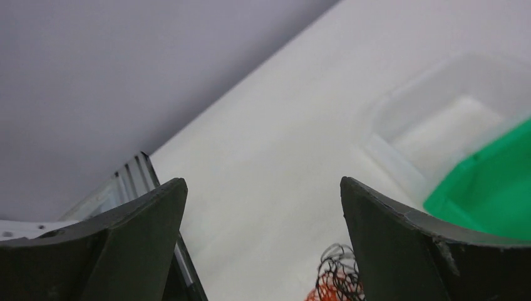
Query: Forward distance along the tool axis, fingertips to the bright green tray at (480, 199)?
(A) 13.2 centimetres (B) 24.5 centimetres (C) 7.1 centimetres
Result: (C) 7.1 centimetres
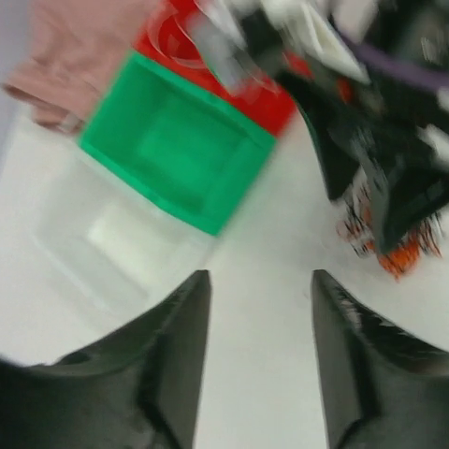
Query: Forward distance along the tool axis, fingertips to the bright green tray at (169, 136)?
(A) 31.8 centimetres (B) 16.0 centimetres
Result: (A) 31.8 centimetres
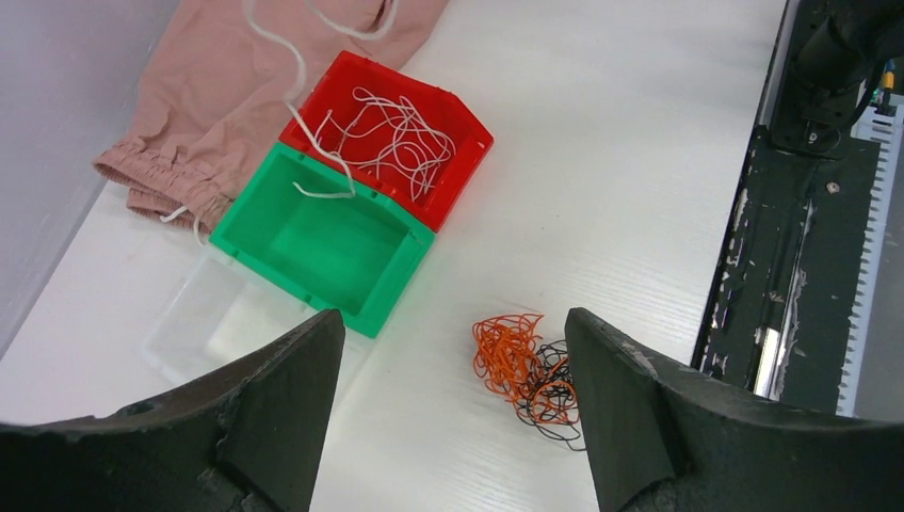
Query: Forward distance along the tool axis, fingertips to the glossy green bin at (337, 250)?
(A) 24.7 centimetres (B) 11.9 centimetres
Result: (A) 24.7 centimetres
